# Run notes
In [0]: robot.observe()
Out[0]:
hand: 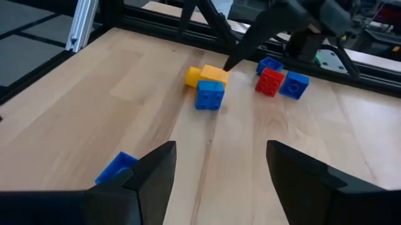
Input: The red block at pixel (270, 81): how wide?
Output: 3.2 centimetres.
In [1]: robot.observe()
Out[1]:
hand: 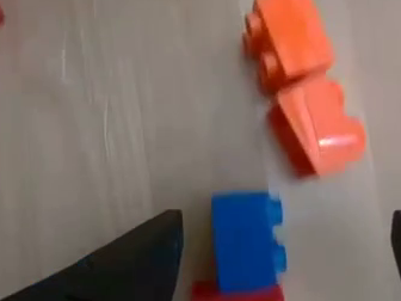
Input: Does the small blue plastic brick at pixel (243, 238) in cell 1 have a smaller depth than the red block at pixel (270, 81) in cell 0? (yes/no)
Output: Yes.
